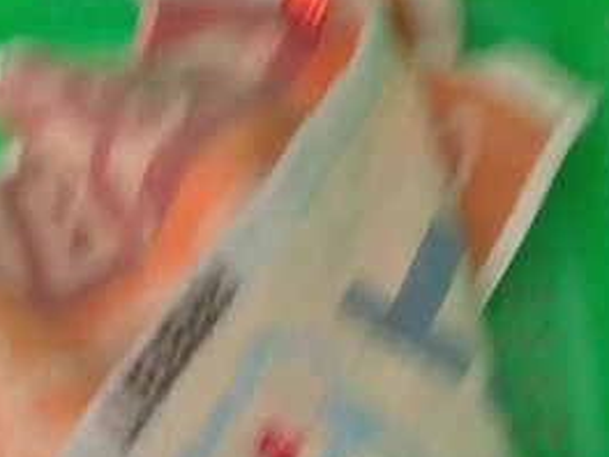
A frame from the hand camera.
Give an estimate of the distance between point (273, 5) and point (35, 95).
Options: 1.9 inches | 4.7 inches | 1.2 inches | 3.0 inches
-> 3.0 inches
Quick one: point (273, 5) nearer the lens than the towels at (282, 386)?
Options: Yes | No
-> No
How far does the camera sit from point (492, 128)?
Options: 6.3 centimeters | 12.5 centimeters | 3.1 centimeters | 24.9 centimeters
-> 24.9 centimeters
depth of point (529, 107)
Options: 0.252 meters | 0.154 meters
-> 0.252 meters
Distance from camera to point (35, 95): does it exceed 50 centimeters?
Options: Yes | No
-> No
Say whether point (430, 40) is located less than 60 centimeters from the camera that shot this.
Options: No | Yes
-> Yes
